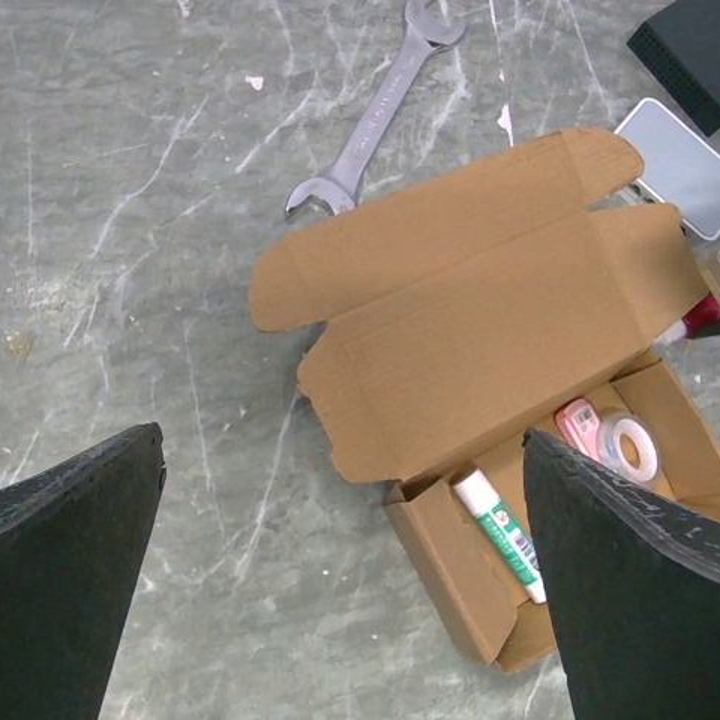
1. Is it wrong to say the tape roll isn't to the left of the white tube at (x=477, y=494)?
No
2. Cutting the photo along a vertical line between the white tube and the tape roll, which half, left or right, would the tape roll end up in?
Right
